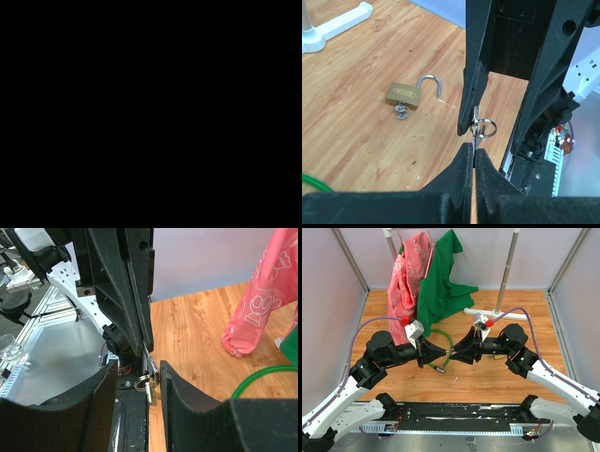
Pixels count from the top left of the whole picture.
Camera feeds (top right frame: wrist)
What's the depth to pixel x=530, y=88? No need to be exact.
Answer: 146 millimeters.
What depth does the camera see pixel x=334, y=13 at? No need to be exact.
Answer: 675 millimeters.
Depth to the brass padlock at x=403, y=93, please. No need to be exact.
Answer: 550 millimeters.
